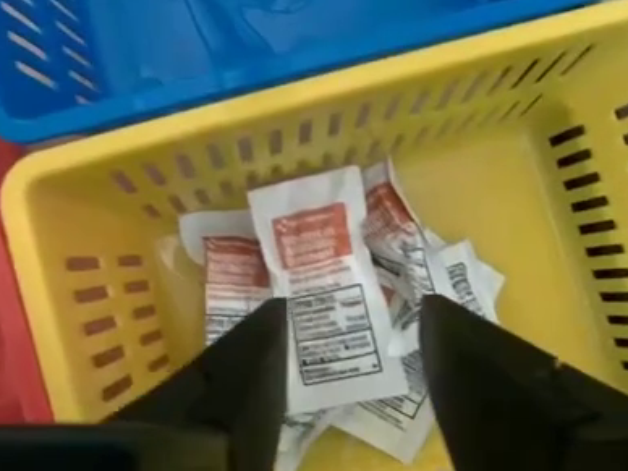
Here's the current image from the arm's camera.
Q1. Work out how far the spot at (479, 76) is from the camera's viewpoint. (in centimeters) Roughly is fine. Digits only.
A1. 12

Q2. Between the spot at (479, 76) and the spot at (169, 400), how far is it in centimeters? Roughly is fine. Digits only.
A2. 10

Q3. From the spot at (39, 57), how far is the spot at (136, 140) in centimeters? Roughly is fine. Digits only.
A3. 4

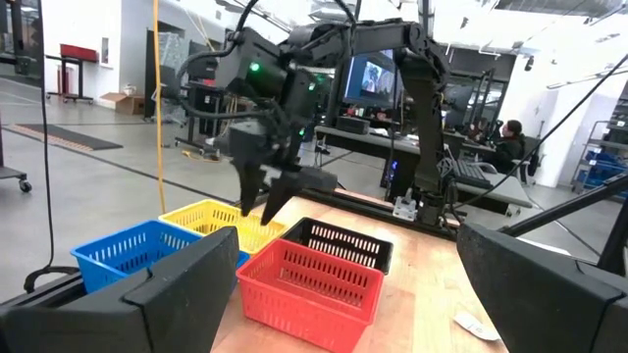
Q4. Work out how far the spot at (546, 21) is from the camera's viewpoint. (in centimeters) Roughly is fine. Digits only.
A4. 399

Q5. Between the spot at (360, 36) and the spot at (546, 21), how far is it in centimeters? Roughly is fine. Digits only.
A5. 490

Q6. From the spot at (268, 73), how far is the spot at (370, 240) in centimeters? Roughly is fine. Digits only.
A6. 30

